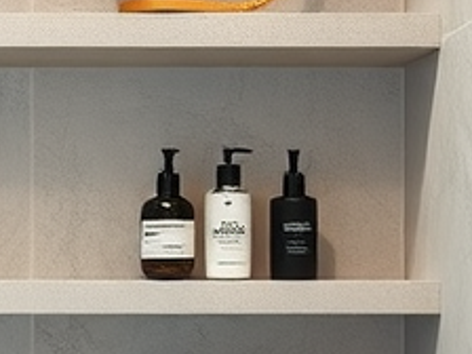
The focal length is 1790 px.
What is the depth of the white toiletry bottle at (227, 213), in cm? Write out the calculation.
Opposite edges: (228, 146), (227, 280)
Real span ≈ 16.2 cm
Span in the image = √((228 − 227)² + (280 − 146)²) = 134 px
Distance from the camera = focal length × real span ÷ span in the image = 1790 × 16.2 ÷ 134 = 216.4 cm
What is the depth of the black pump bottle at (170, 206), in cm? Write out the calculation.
Opposite edges: (168, 147), (167, 280)
Real span ≈ 16.0 cm
Span in the image = √((168 − 167)² + (280 − 147)²) = 133 px
Distance from the camera = focal length × real span ÷ span in the image = 1790 × 16.0 ÷ 133 = 215.3 cm
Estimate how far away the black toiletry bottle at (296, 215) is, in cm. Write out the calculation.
Opposite edges: (293, 149), (293, 281)
Real span ≈ 16.1 cm
Span in the image = 281 − 149 = 132 px
Distance from the camera = focal length × real span ÷ span in the image = 1790 × 16.1 ÷ 132 = 218.3 cm
